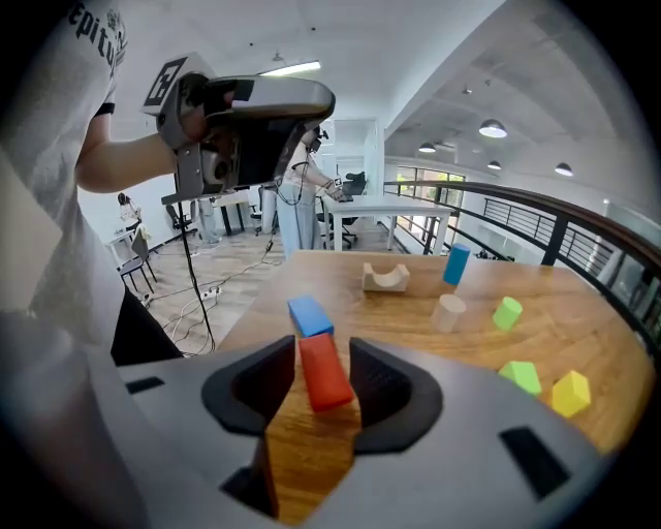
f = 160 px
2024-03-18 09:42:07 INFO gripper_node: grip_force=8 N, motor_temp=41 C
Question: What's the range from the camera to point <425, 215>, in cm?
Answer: 103.4 cm.

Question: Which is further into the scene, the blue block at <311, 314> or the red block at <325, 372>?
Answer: The blue block.

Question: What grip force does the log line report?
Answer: 8 N

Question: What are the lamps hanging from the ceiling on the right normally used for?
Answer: Lighting the room

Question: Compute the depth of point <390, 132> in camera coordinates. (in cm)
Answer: 251.7 cm.

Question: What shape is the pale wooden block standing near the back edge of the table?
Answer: It is an arch-like block with a curved, semicircular notch cut into its top.

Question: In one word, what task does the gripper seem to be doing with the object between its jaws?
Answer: Grasping

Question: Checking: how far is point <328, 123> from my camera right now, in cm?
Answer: 258.1 cm.

